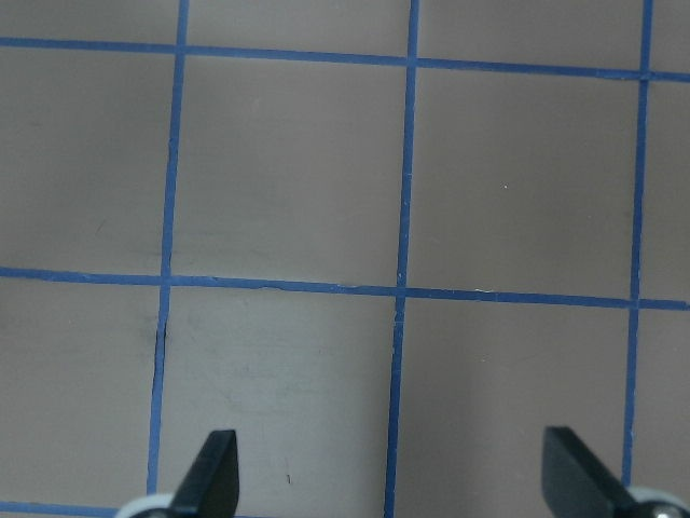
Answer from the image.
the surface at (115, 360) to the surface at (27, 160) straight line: 0.226 metres
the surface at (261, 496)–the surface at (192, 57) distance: 0.455 metres
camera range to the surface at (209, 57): 0.517 metres
